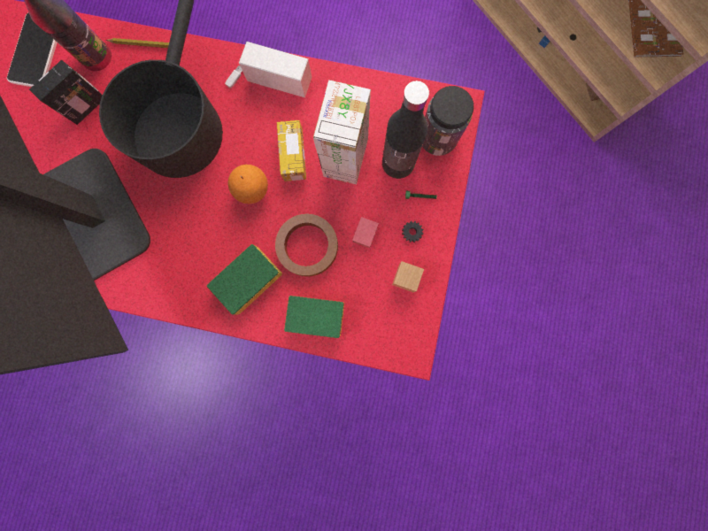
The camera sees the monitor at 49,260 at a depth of 54.4 cm.
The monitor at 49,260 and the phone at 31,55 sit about 47.2 cm from each other.
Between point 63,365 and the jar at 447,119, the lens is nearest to the jar at 447,119.
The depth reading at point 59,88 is 65.4 cm.
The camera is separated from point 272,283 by 68.6 cm.
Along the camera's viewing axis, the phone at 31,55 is 73.8 cm out.
